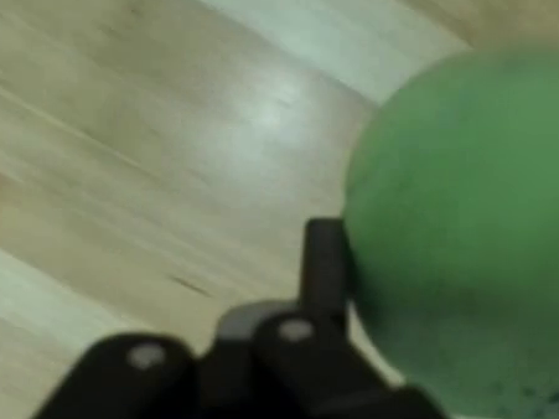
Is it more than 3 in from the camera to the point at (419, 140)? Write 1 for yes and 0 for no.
1

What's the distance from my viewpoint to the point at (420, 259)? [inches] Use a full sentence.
From where the picture was taken, the point at (420, 259) is about 5.6 in away.

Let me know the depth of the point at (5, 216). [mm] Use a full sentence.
The point at (5, 216) lies at roughly 279 mm from the camera.

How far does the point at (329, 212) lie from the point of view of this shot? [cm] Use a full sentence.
The estimated depth of the point at (329, 212) from the camera is 25.5 cm.

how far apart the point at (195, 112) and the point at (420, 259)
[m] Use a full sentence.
The direct distance between the point at (195, 112) and the point at (420, 259) works out to 0.118 m.

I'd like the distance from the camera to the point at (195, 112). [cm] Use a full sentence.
The camera is separated from the point at (195, 112) by 24.6 cm.

